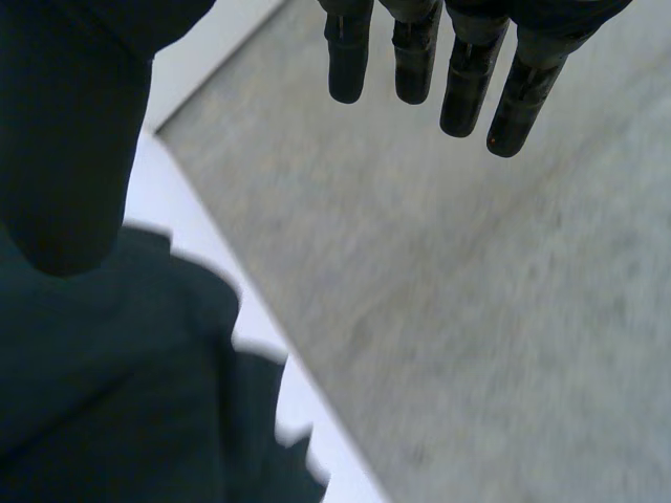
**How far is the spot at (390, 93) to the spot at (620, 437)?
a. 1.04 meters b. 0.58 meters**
b

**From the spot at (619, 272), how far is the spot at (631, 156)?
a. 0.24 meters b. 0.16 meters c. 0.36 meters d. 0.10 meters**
b

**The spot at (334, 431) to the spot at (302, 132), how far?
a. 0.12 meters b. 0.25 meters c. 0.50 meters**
c

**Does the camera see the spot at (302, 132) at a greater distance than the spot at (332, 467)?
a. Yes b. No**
a

